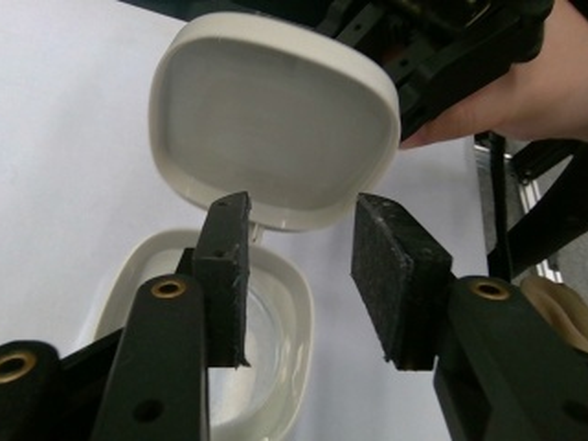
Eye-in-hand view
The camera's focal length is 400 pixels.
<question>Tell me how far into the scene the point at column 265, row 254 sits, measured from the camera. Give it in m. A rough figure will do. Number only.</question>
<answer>0.16</answer>
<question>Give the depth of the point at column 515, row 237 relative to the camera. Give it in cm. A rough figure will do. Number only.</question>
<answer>46</answer>
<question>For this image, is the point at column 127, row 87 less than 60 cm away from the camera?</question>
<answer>yes</answer>
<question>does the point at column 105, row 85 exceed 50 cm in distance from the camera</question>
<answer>no</answer>
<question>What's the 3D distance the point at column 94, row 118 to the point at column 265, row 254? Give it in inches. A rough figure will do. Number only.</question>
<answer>8</answer>
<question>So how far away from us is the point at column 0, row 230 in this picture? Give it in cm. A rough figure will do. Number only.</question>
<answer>22</answer>
